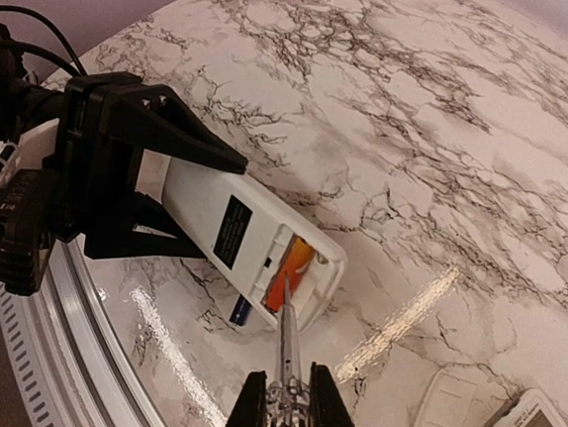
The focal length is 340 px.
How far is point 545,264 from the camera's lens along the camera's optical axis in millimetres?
225

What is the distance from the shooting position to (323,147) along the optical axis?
1.005 feet

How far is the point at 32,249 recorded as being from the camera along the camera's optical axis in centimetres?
9.6

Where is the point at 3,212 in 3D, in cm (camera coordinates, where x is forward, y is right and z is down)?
(9.4, -10.1, 0.0)

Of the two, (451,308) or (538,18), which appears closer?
(451,308)

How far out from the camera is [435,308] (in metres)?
0.225

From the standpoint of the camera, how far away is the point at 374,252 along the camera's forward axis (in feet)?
0.828

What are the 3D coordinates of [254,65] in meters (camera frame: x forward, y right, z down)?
(0.378, -0.034, -0.174)

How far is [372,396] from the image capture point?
7.96 inches

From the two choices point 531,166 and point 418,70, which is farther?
point 418,70

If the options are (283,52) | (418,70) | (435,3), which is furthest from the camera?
(435,3)

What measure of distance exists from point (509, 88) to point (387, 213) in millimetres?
238

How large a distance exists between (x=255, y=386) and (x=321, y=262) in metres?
0.079

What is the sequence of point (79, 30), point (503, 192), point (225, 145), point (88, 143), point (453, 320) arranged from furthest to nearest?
1. point (79, 30)
2. point (503, 192)
3. point (453, 320)
4. point (225, 145)
5. point (88, 143)

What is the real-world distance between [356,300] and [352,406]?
76mm

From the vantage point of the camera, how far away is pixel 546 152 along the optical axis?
0.276 metres

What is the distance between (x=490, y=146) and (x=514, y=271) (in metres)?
0.127

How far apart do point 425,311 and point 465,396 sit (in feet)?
0.230

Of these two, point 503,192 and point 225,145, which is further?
point 503,192

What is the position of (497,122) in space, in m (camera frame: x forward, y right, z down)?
(0.300, 0.222, -0.094)

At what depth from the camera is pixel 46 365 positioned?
0.755 ft

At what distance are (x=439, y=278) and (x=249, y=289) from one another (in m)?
0.149

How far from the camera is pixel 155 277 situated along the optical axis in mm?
263
